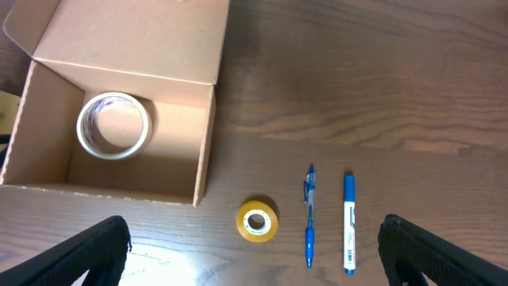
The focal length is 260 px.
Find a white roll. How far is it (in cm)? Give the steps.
Position in the image: (108, 98)
Edges: (88, 152), (139, 101)
Size in the image = √((139 - 88)² + (152 - 101)²) = 72 px
Real size ≈ 9.1 cm
Distance = focal length · real size / size in the image = 260 · 9.1 / 72 = 32.9 cm
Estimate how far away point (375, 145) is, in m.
0.401
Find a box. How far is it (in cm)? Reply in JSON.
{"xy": [136, 48], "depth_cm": 28.9}
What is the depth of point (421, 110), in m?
0.417
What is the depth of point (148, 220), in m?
0.353
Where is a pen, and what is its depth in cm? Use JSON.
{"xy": [309, 183], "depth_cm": 37.5}
